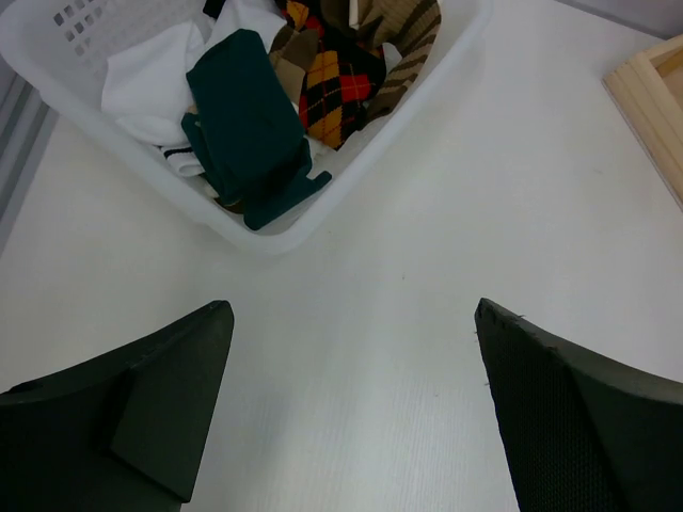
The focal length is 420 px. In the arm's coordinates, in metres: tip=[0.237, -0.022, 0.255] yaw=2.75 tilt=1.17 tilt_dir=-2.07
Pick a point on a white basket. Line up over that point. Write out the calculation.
White basket: pixel (58, 43)
Where the gripper would land: (290, 350)
Error right in the picture ≈ -0.195 m
Error up in the picture ≈ 0.223 m
Picture right, in the arm's axes = (cos(yaw), sin(yaw)) = (cos(2.75), sin(2.75)) = (-0.924, 0.382)
Picture up, in the arm's axes = (-sin(yaw), cos(yaw)) = (-0.382, -0.924)
Move = error right × picture right + error up × picture up = -0.195 × (-0.924, 0.382) + 0.223 × (-0.382, -0.924) = (0.095, -0.281) m
Target = tip + move = (0.237, -0.022) + (0.095, -0.281) = (0.332, -0.303) m
Distance to move = √(0.095² + (-0.281)²) = 0.297 m
Lined up to begin with (within 0.02 m)? 0.297 ≥ 0.02, so no
